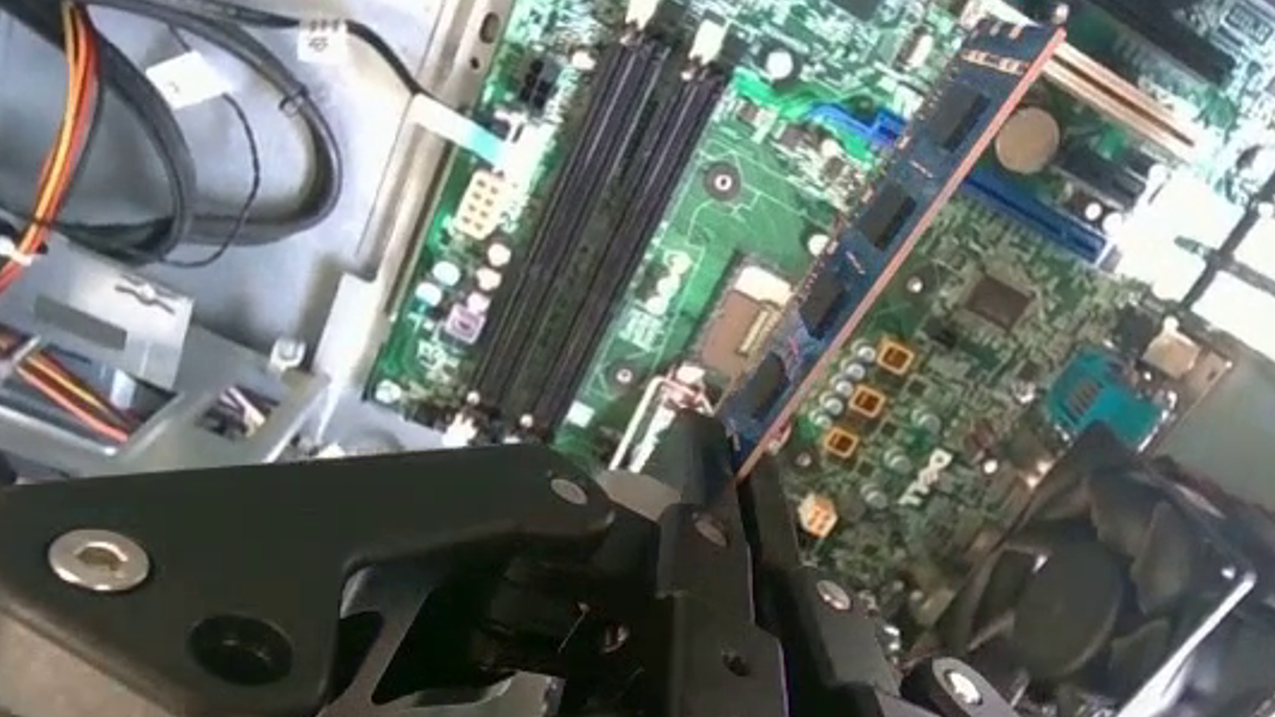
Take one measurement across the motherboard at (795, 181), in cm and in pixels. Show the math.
True span ≈ 25.3 cm
Edges: (494, 58), (1217, 355)
Apparent span = sqrt((1217 - 494)^2 + (355 - 58)^2) = 782 px
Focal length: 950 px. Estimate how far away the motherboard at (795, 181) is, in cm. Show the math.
Depth = focal length * true span / apparent span = 950 * 25.3 / 782 = 30.7 cm
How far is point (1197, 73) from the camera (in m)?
0.293
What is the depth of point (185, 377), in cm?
30.4
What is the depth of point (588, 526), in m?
0.107
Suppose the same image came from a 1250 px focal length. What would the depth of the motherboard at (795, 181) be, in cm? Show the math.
Depth = focal length * true span / apparent span = 1250 * 25.3 / 782 = 40.4 cm
